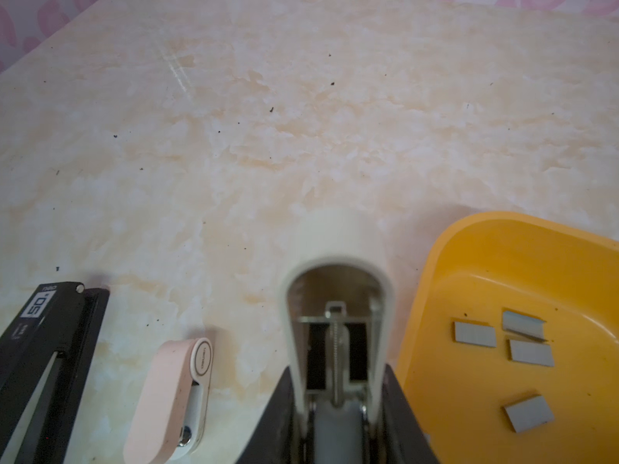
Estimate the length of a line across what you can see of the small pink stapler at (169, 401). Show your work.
Physical size ≈ 4.2 cm
Edge pixels: (141, 393), (205, 412)
Apparent size = sqrt((205 - 141)^2 + (412 - 393)^2) = 67 px
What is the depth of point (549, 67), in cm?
31.1
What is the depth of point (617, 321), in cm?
17.5
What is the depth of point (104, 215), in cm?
25.6
